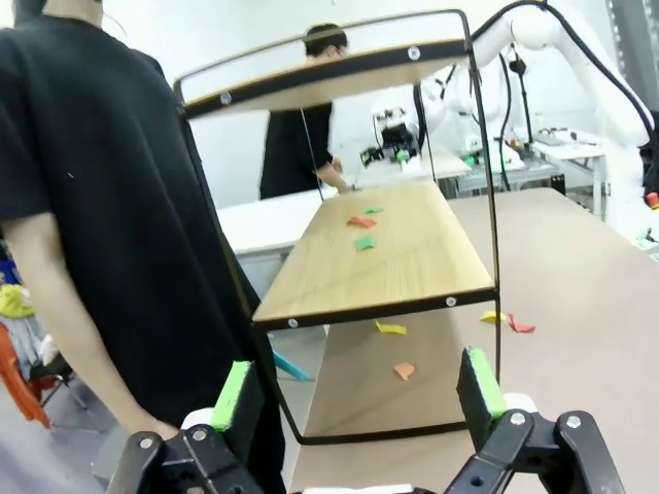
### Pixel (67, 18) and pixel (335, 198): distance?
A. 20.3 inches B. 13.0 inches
A

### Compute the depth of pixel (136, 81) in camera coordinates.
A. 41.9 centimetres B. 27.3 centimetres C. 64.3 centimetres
A

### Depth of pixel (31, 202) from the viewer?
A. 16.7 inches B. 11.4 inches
B

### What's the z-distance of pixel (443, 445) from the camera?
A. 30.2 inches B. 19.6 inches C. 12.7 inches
C

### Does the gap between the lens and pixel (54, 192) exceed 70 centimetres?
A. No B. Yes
A

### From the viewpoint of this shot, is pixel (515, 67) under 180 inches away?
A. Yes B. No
A

